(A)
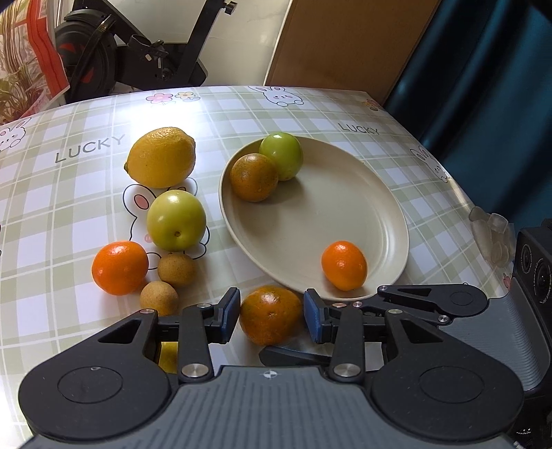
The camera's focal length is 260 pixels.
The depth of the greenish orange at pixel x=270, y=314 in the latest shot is 142 mm.
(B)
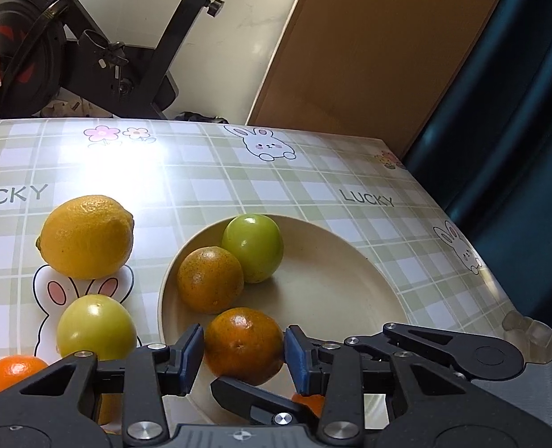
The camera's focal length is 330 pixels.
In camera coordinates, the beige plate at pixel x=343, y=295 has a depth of 270 mm.
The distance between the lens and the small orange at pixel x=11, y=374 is 110 mm.
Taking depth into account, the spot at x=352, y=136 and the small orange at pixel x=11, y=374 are 577 mm apart.
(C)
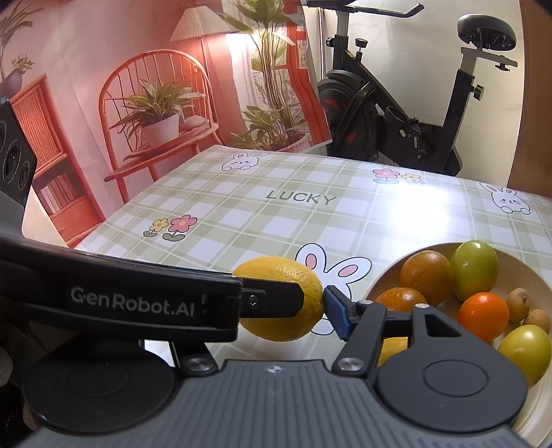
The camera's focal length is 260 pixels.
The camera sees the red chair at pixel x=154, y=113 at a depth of 716 mm.
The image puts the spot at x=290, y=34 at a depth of 851 mm.
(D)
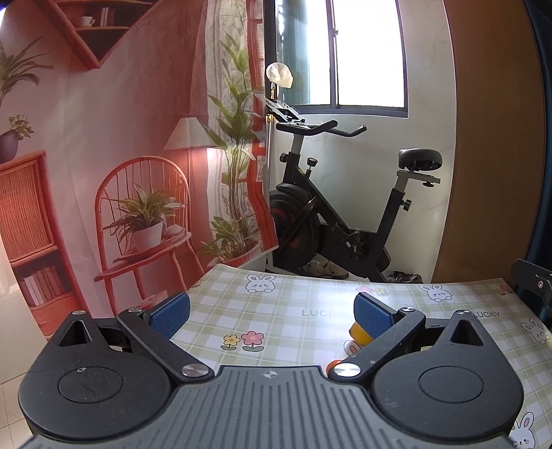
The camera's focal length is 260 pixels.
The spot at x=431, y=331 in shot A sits 71 mm from the camera.
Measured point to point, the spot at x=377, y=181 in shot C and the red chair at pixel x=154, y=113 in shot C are 723 mm apart.
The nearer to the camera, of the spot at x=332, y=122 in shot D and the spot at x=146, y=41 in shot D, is the spot at x=146, y=41 in shot D.
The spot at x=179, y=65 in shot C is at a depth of 682 mm.
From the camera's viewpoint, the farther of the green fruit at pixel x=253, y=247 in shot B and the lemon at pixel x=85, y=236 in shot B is the green fruit.
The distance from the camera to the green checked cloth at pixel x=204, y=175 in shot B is 325 mm.
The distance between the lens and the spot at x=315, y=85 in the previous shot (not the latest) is 1039 mm.
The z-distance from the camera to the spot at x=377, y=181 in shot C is 333 mm.
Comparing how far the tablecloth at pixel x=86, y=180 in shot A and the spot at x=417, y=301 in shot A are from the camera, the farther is the tablecloth at pixel x=86, y=180 in shot A.
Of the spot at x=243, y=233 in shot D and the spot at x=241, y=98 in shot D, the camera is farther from the spot at x=243, y=233 in shot D.
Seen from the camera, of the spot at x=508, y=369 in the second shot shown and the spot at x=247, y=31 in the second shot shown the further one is the spot at x=247, y=31 in the second shot shown.
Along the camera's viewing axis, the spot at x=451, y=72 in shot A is 392 mm out.
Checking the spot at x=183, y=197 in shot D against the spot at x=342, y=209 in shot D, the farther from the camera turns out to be the spot at x=342, y=209 in shot D.
